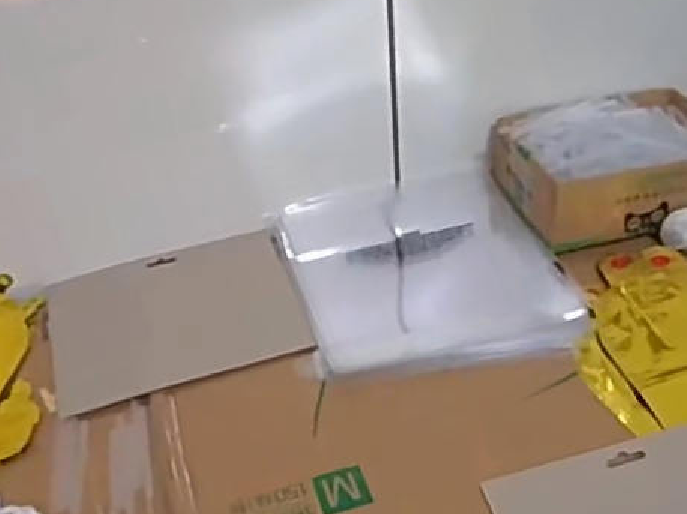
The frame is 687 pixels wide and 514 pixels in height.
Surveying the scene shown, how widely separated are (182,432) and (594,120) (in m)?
0.43

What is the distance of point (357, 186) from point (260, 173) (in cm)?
9.1

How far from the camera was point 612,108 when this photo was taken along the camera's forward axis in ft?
2.49

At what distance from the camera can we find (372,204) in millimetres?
808

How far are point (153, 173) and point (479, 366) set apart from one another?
320 millimetres

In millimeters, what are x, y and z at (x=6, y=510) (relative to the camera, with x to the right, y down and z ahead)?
(-216, 163, 558)

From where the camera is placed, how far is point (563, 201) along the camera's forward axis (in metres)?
0.71

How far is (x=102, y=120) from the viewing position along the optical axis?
70.3 cm

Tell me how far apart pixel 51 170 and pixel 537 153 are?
40.7cm

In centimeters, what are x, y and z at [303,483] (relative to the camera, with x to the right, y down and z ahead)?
(-2.6, 15.0, 57.3)

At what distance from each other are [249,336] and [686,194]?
15.23 inches

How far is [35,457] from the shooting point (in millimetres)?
606

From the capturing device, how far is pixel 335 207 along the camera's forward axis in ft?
2.62

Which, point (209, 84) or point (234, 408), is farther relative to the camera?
point (209, 84)

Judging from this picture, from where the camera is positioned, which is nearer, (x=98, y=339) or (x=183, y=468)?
(x=183, y=468)

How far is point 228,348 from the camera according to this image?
68.3cm

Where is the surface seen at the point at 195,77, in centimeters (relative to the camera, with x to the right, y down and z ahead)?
(-12.1, -14.8, 71.4)

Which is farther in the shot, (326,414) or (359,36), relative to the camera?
(359,36)

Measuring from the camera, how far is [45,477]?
0.59m

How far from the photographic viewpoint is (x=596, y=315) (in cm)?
67.5

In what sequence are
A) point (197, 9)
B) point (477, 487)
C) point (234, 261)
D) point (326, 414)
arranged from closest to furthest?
point (477, 487)
point (326, 414)
point (197, 9)
point (234, 261)

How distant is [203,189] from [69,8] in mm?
186

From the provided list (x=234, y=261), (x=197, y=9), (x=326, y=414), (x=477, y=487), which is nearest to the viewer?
(x=477, y=487)
